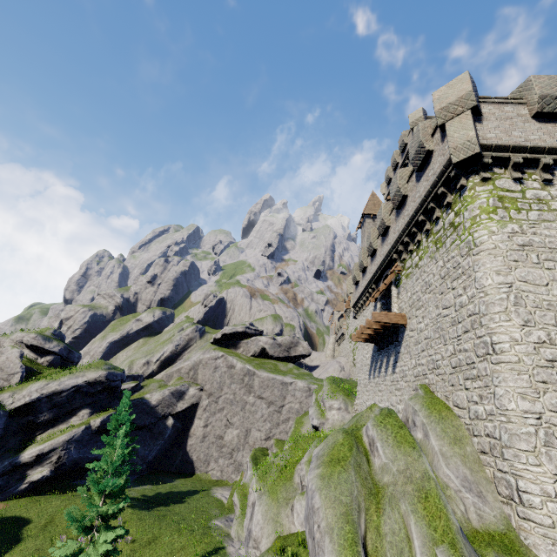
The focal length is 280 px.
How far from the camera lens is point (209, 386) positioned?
45750mm

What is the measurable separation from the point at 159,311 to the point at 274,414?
167 feet

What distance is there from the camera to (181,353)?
58469 millimetres

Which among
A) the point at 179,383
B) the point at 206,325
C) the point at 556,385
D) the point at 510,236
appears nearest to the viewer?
the point at 556,385

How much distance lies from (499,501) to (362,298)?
1810cm

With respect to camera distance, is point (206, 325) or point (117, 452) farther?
point (206, 325)

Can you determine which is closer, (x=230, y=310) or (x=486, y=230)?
(x=486, y=230)

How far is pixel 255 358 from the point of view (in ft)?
165

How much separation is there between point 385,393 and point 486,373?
10.1m

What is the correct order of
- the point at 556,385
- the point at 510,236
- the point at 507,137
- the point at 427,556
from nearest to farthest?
the point at 427,556, the point at 556,385, the point at 510,236, the point at 507,137

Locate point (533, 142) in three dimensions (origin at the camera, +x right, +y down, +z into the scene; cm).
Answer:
(935, -500, 1023)

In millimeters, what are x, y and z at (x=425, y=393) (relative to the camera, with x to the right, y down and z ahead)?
(6055, 4762, 11500)

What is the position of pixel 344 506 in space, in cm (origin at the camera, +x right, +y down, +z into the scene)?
(161, 559, 684)

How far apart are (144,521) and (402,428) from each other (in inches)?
1164

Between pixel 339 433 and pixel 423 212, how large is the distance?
1056 cm

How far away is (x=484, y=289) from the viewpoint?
898 cm

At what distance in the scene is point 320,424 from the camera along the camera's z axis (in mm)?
26000

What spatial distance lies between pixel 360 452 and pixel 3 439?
129 feet

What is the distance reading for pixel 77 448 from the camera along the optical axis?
30.5 metres

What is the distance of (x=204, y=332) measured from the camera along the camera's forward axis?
65562mm

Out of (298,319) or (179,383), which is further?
(298,319)

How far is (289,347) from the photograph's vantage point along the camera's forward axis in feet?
179

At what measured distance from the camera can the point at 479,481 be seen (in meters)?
7.88
